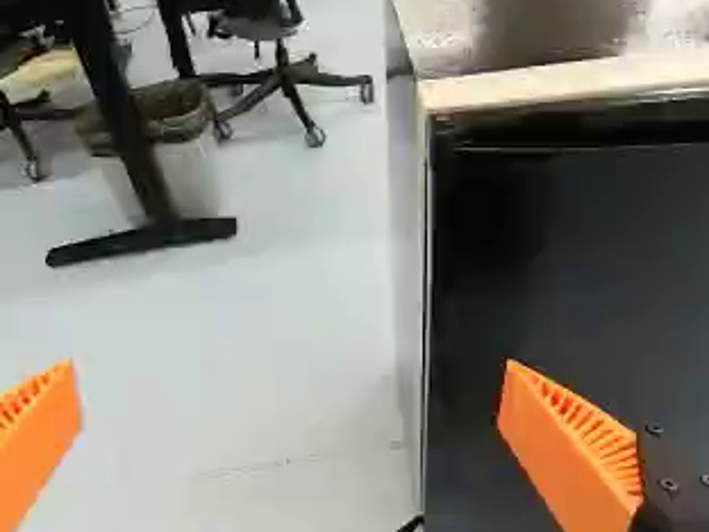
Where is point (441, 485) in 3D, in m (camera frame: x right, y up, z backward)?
(0.115, -0.294, -0.751)

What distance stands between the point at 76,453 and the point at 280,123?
1377 mm

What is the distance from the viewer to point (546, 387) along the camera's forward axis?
169 millimetres

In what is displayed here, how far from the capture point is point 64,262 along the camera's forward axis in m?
1.548

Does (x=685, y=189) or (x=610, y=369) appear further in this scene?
(x=610, y=369)

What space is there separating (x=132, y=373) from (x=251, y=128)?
3.733 ft

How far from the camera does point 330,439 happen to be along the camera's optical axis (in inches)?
43.17

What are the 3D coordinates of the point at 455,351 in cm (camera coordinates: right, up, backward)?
(9.9, -8.5, -55.7)

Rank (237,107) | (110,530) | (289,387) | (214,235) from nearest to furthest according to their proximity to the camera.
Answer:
(110,530), (289,387), (214,235), (237,107)

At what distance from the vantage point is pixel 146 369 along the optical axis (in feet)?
4.095

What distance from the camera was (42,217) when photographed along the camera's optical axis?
5.744 feet

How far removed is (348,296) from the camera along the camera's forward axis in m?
1.378

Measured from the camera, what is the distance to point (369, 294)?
1.379 meters

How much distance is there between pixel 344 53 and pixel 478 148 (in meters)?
2.282

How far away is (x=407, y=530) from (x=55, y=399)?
2.863ft

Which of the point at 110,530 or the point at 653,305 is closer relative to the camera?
the point at 653,305

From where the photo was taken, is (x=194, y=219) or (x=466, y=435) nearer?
(x=466, y=435)

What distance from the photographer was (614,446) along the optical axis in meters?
0.148

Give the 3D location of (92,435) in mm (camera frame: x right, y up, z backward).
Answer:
(-568, -368, -1127)

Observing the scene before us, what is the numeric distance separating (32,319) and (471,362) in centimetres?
129.5

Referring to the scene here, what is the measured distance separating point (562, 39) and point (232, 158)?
5.152 ft

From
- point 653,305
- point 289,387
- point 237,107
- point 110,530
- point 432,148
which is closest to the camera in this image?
point 432,148

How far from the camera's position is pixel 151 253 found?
1.552 meters
